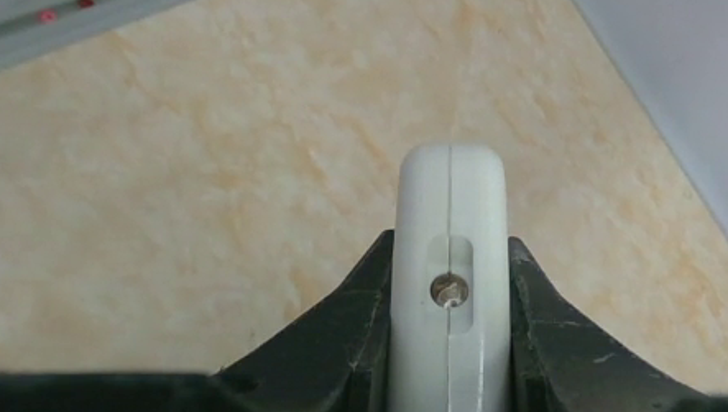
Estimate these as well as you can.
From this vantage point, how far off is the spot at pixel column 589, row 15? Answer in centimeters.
71.9 centimeters
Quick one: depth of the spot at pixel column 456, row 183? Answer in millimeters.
106 millimeters
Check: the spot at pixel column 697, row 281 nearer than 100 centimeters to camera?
Yes
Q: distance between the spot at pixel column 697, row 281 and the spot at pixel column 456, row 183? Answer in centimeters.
65.1 centimeters
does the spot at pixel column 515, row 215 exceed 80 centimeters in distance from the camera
No
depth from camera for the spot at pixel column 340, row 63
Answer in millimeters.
529 millimeters
